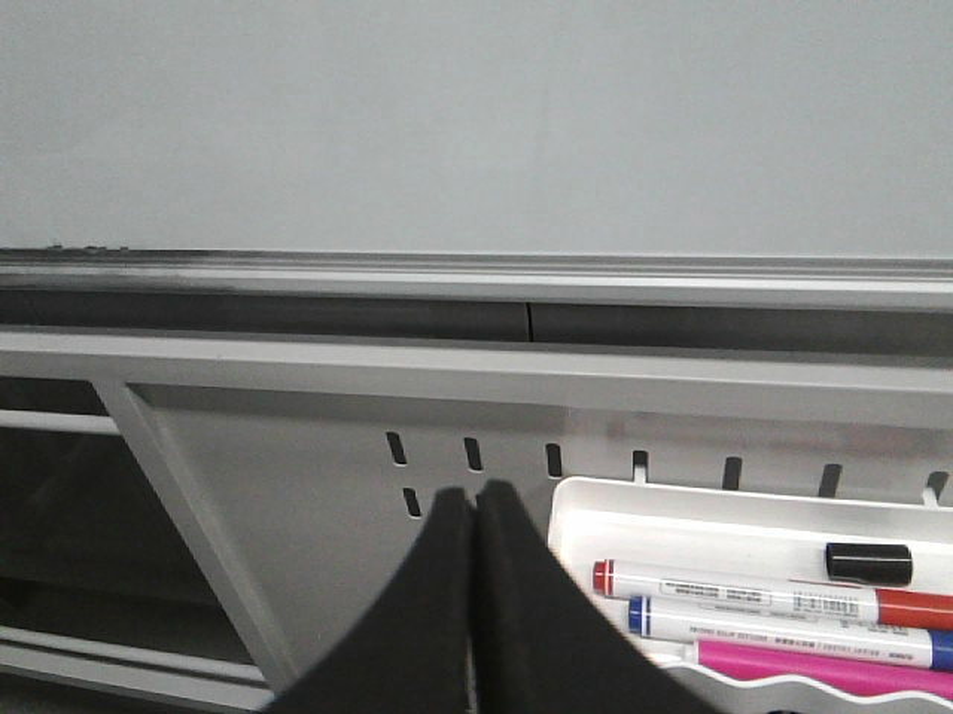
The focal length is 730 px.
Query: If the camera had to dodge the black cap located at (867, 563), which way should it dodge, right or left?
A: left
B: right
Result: A: left
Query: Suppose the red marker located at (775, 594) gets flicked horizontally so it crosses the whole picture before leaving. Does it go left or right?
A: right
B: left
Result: B: left
